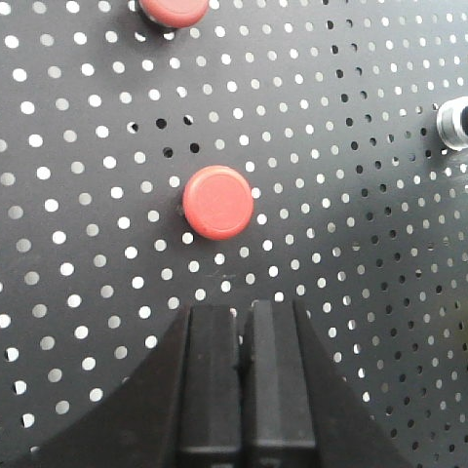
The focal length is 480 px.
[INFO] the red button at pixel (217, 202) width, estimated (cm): 3.7
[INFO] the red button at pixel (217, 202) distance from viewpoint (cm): 24.8
